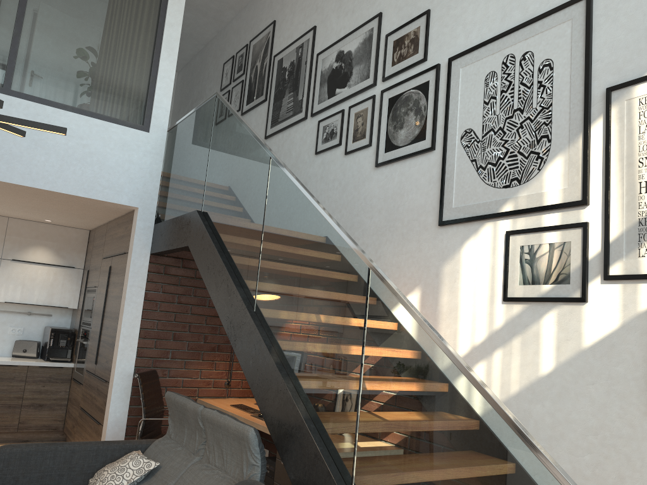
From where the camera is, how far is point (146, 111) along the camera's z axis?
514 cm

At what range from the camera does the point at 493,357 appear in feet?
10.5

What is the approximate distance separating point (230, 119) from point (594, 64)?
7.76ft

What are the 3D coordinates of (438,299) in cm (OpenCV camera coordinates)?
(75, 37, 363)

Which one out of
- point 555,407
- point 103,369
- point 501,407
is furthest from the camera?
point 103,369

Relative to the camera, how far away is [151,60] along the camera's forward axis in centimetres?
523

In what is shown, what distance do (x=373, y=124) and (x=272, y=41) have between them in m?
2.55

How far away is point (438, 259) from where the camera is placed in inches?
145

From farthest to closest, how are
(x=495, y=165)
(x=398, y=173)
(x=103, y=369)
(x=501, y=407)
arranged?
(x=103, y=369)
(x=398, y=173)
(x=495, y=165)
(x=501, y=407)

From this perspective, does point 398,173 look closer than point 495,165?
No

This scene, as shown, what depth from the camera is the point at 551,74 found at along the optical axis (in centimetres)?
317

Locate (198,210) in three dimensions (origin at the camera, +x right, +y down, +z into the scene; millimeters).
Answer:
(-939, -240, 4214)

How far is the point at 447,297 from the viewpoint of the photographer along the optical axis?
357 centimetres

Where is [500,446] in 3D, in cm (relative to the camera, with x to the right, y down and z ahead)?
(54, 63, 172)

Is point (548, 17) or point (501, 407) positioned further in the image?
point (548, 17)

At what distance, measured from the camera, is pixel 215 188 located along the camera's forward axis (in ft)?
13.3

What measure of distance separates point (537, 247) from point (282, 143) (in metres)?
3.39

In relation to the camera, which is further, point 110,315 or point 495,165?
point 110,315

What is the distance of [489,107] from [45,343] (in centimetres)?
550

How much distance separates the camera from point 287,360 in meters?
2.85

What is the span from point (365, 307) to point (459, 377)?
0.59 meters

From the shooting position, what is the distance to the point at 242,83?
23.1ft

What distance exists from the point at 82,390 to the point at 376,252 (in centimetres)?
351
